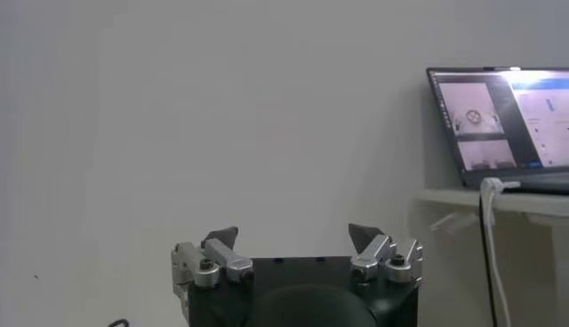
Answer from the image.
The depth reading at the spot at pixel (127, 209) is 51.7 centimeters.
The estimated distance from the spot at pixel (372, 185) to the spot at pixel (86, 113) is 54.1 centimeters.
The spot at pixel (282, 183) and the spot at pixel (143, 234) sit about 26.4 centimeters from each other.
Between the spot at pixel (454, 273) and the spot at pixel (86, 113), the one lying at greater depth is the spot at pixel (454, 273).
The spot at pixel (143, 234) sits 52.1 centimeters from the camera.
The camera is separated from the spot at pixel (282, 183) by 56.5 centimeters.
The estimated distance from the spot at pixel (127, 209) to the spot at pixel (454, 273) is 65.5 centimeters.
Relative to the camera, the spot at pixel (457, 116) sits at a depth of 58.0 centimeters.
